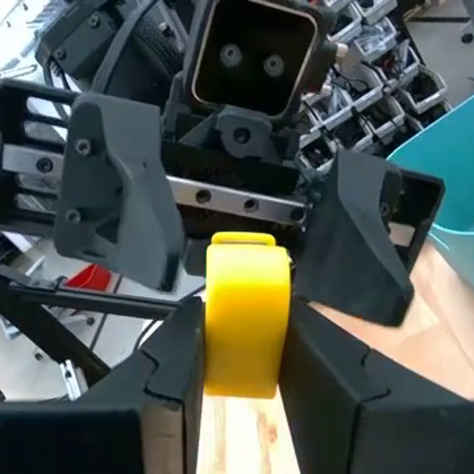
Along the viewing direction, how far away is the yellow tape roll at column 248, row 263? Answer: The yellow tape roll at column 248, row 263 sits 9 centimetres from the camera.
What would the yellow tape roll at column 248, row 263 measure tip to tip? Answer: The object referred to as the yellow tape roll at column 248, row 263 is roughly 4 centimetres long.
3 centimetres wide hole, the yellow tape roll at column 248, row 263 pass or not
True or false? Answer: True
